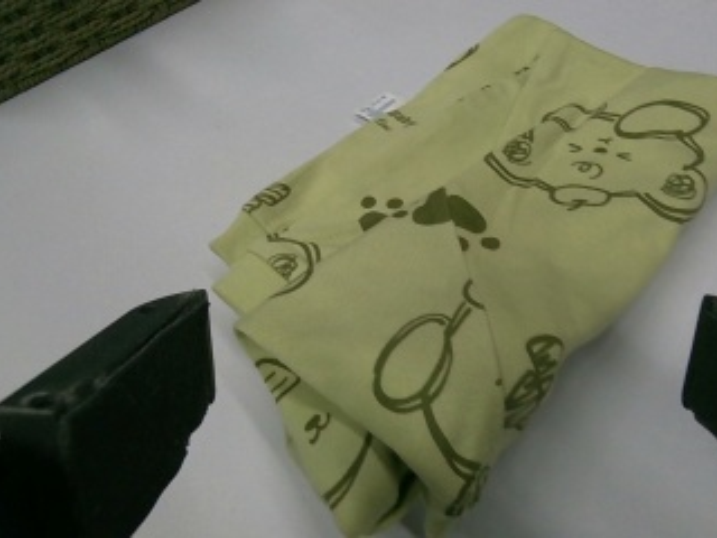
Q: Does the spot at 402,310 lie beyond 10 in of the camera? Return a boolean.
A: false
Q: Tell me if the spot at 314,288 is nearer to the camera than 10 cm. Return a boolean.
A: false
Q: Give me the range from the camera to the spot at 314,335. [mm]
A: about 149 mm
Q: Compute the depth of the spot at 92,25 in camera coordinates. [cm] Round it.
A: about 34 cm
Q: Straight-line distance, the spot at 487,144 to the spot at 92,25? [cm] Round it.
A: about 28 cm
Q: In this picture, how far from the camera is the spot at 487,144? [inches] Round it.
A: about 9 in
